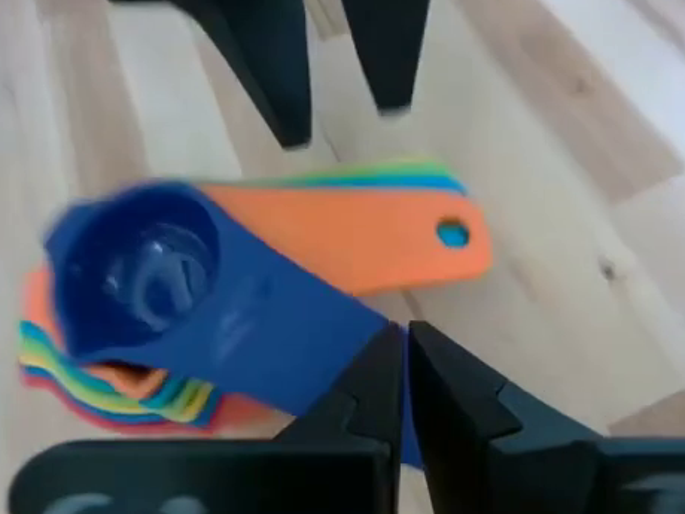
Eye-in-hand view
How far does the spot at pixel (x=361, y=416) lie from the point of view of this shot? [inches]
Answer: Approximately 2.5 inches
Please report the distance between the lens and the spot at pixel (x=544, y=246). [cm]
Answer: Approximately 19.5 centimeters
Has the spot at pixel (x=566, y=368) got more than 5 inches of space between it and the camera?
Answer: Yes
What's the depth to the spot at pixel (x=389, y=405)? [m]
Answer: Approximately 0.067 meters
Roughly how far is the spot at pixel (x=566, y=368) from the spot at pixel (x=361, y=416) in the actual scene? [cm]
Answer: Approximately 13.8 centimeters
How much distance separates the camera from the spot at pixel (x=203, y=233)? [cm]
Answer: Approximately 14.7 centimeters
